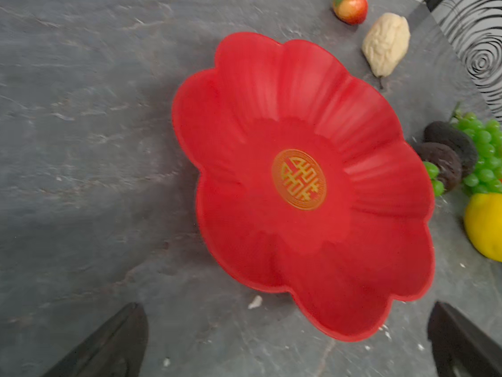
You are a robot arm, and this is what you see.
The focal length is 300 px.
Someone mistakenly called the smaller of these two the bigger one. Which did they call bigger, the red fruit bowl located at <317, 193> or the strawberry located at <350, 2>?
the strawberry
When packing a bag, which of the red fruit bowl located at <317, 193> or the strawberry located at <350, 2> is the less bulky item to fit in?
the strawberry
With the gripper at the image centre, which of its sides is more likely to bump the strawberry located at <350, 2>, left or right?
right
